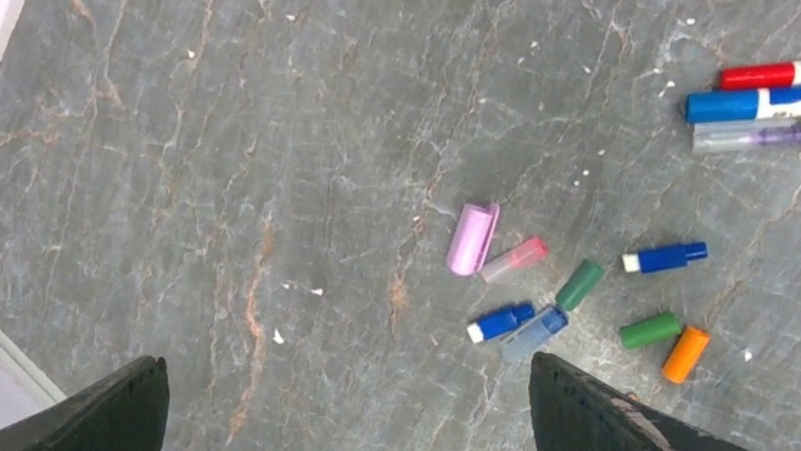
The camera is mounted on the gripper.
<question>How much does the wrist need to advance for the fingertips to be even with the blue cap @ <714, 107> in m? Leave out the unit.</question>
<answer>0.184</answer>
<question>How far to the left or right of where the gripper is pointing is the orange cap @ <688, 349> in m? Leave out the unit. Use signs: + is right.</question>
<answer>+0.185</answer>
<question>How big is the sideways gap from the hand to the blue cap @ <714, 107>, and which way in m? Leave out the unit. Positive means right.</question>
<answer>+0.183</answer>
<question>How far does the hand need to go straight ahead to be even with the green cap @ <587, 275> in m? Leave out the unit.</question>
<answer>0.145</answer>
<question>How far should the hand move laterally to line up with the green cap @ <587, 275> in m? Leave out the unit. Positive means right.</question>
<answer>+0.134</answer>
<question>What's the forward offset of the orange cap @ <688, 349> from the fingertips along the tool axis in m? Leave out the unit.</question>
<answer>0.107</answer>
